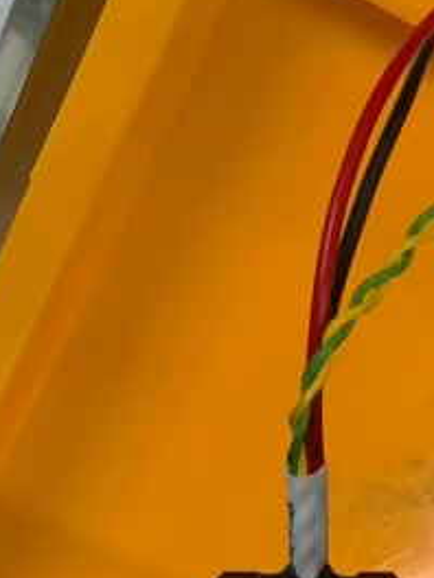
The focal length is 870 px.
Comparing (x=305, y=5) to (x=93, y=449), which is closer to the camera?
(x=305, y=5)

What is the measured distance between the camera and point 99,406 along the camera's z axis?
323 mm

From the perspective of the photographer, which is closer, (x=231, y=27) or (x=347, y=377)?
(x=231, y=27)

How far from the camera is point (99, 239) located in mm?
293

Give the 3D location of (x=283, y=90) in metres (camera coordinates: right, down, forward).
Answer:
(0.021, -0.062, 0.267)

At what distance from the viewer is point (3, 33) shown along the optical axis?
0.820 feet

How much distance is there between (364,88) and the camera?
26.3cm

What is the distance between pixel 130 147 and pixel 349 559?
0.622 ft

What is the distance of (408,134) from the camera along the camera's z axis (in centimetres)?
26.6

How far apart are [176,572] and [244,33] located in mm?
206

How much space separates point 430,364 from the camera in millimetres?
298

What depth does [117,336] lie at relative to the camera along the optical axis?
0.31 metres

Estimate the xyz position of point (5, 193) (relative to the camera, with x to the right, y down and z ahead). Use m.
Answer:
(-0.070, -0.032, 0.295)

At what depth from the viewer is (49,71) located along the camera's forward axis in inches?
10.83

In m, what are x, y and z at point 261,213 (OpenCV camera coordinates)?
(0.015, -0.025, 0.284)

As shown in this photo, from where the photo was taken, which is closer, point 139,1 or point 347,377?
point 139,1

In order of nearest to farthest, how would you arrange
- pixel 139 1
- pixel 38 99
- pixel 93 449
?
1. pixel 139 1
2. pixel 38 99
3. pixel 93 449

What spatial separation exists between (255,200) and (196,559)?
14.5 cm

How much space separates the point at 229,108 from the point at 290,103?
0.02 metres

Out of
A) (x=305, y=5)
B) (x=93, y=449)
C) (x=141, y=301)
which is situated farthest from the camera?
(x=93, y=449)

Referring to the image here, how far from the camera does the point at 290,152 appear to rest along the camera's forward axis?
0.28 metres

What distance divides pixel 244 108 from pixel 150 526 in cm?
16.4
